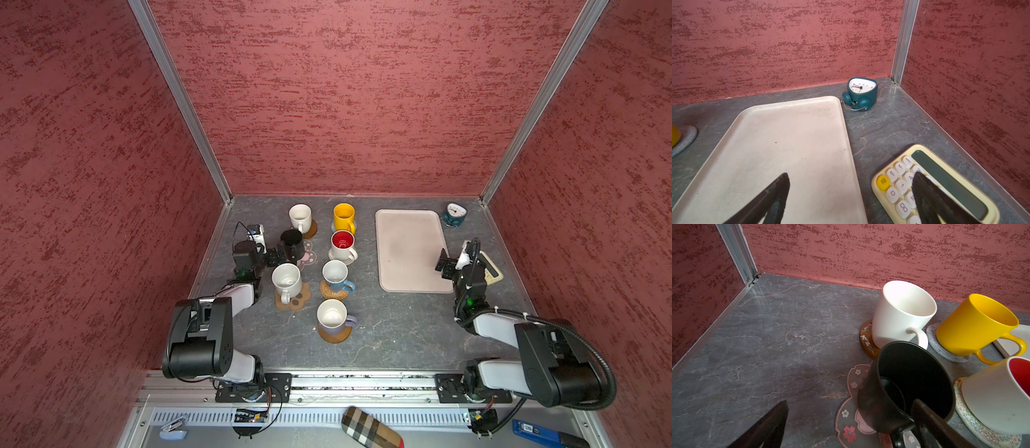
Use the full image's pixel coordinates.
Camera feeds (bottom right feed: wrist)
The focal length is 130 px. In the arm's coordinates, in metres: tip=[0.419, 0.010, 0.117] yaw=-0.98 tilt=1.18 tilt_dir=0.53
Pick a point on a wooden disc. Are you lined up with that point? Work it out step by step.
Wooden disc: at (866, 340)
Going straight down, the gripper lands at: (837, 428)
Offset right in the picture: about 0.051 m
Offset up in the picture: about 0.138 m
Picture right, in the arm's axes = (cos(yaw), sin(yaw)) = (cos(-0.98), sin(-0.98)) = (0.557, -0.830)
Picture up, in the arm's axes = (-sin(yaw), cos(yaw)) = (0.830, 0.557)
Move = offset right * picture right + offset up * picture up = 0.051 * (0.557, -0.830) + 0.138 * (0.830, 0.557) = (0.143, 0.035) m
Target = tip + move = (0.419, 0.010) + (0.143, 0.035) = (0.562, 0.045) m
Distance to move = sqrt(0.143^2 + 0.035^2) = 0.147 m
Lined up (within 0.02 m)? 0.147 >= 0.02, so no
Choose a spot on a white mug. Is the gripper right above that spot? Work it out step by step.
White mug: at (900, 313)
Going straight down, the gripper lands at: (837, 428)
Offset right in the picture: about 0.069 m
Offset up in the picture: about 0.104 m
Picture right, in the arm's axes = (cos(yaw), sin(yaw)) = (cos(-0.98), sin(-0.98)) = (0.557, -0.830)
Picture up, in the arm's axes = (-sin(yaw), cos(yaw)) = (0.830, 0.557)
Move = offset right * picture right + offset up * picture up = 0.069 * (0.557, -0.830) + 0.104 * (0.830, 0.557) = (0.125, 0.001) m
Target = tip + move = (0.419, 0.010) + (0.125, 0.001) = (0.544, 0.011) m
Distance to move = sqrt(0.125^2 + 0.001^2) = 0.125 m
Lined up (within 0.02 m)? 0.125 >= 0.02, so no
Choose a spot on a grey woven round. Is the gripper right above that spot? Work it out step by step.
Grey woven round: at (942, 350)
Going straight down, the gripper lands at: (837, 428)
Offset right in the picture: about 0.229 m
Offset up in the picture: about 0.137 m
Picture right, in the arm's axes = (cos(yaw), sin(yaw)) = (cos(-0.98), sin(-0.98)) = (0.557, -0.830)
Picture up, in the arm's axes = (-sin(yaw), cos(yaw)) = (0.830, 0.557)
Move = offset right * picture right + offset up * picture up = 0.229 * (0.557, -0.830) + 0.137 * (0.830, 0.557) = (0.241, -0.114) m
Target = tip + move = (0.419, 0.010) + (0.241, -0.114) = (0.660, -0.104) m
Distance to move = sqrt(0.241^2 + (-0.114)^2) = 0.267 m
Lined up (within 0.02 m)? 0.267 >= 0.02, so no
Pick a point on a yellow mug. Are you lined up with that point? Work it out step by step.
Yellow mug: at (974, 325)
Going straight down, the gripper lands at: (837, 428)
Offset right in the picture: about 0.228 m
Offset up in the picture: about 0.131 m
Picture right, in the arm's axes = (cos(yaw), sin(yaw)) = (cos(-0.98), sin(-0.98)) = (0.557, -0.830)
Picture up, in the arm's axes = (-sin(yaw), cos(yaw)) = (0.830, 0.557)
Move = offset right * picture right + offset up * picture up = 0.228 * (0.557, -0.830) + 0.131 * (0.830, 0.557) = (0.236, -0.116) m
Target = tip + move = (0.419, 0.010) + (0.236, -0.116) = (0.655, -0.106) m
Distance to move = sqrt(0.236^2 + (-0.116)^2) = 0.263 m
Lined up (within 0.02 m)? 0.263 >= 0.02, so no
